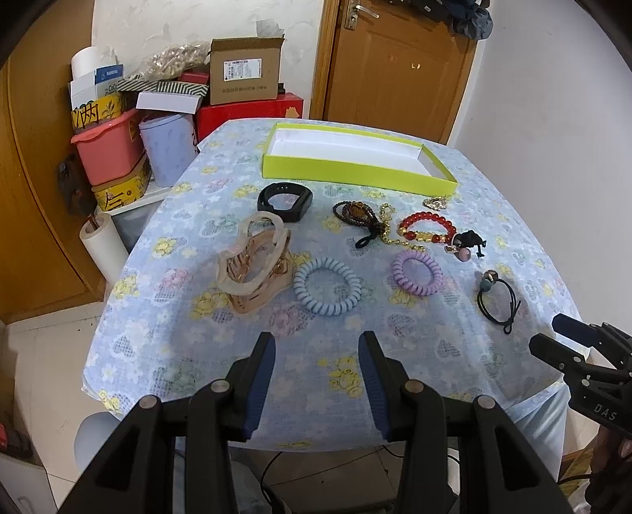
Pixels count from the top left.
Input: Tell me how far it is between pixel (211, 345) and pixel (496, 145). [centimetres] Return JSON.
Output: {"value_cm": 155.9}
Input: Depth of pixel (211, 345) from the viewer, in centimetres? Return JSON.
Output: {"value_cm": 15.5}
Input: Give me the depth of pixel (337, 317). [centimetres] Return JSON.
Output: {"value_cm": 18.3}
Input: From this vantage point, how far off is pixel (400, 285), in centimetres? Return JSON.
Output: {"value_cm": 20.8}
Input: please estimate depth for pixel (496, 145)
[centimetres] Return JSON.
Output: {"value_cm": 103.6}
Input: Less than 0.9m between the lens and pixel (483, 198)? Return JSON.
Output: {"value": true}
